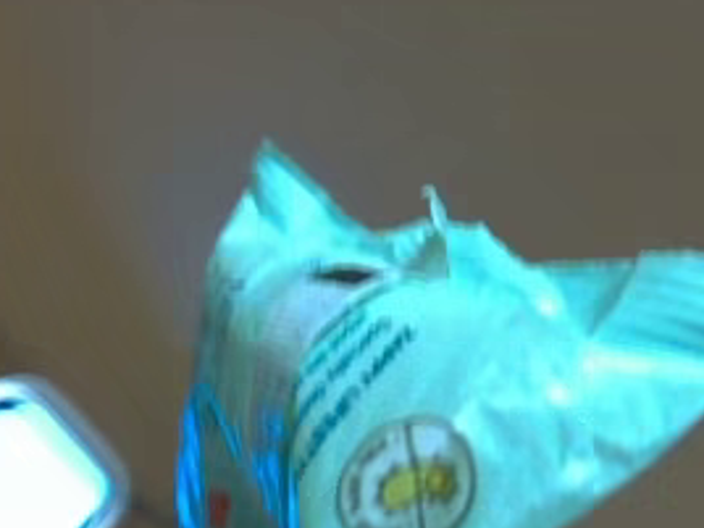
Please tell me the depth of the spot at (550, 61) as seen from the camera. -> 294 millimetres
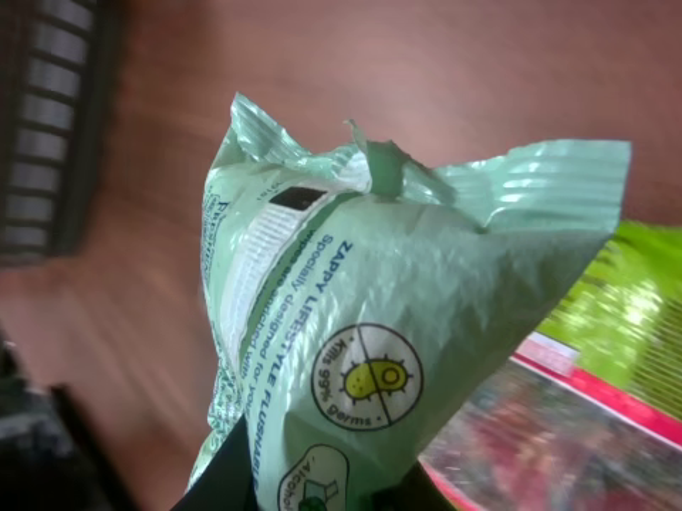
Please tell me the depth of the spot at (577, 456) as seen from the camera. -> 187 millimetres
